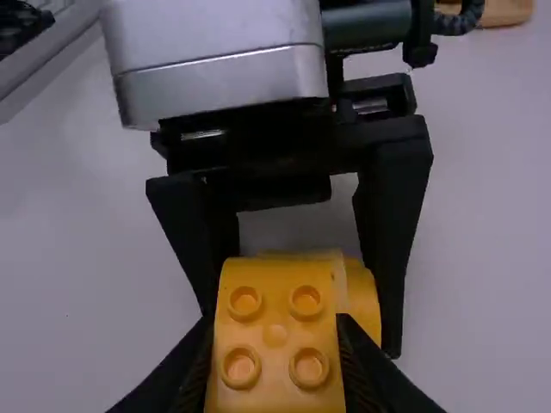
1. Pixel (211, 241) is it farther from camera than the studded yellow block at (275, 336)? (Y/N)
Y
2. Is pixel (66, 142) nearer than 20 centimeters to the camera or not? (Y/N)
N
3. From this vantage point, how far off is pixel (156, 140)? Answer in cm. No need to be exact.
approx. 13 centimeters
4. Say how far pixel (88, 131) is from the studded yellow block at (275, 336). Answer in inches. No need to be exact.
approx. 11 inches
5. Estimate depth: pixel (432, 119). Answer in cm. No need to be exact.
approx. 25 centimeters
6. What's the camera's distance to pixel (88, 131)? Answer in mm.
approx. 287 millimeters
